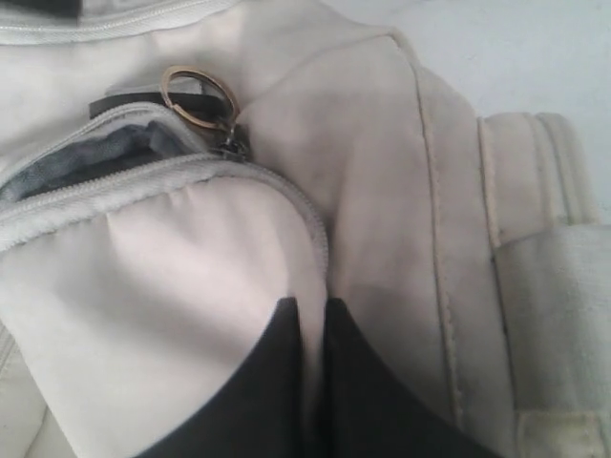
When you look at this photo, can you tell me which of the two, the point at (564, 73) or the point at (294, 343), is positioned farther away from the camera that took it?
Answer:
the point at (564, 73)
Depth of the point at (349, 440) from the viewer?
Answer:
2.5 inches
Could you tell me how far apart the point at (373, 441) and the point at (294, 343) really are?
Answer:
1.3 inches
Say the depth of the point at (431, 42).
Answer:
13.2 inches
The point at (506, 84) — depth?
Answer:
11.8 inches
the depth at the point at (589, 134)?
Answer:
10.5 inches
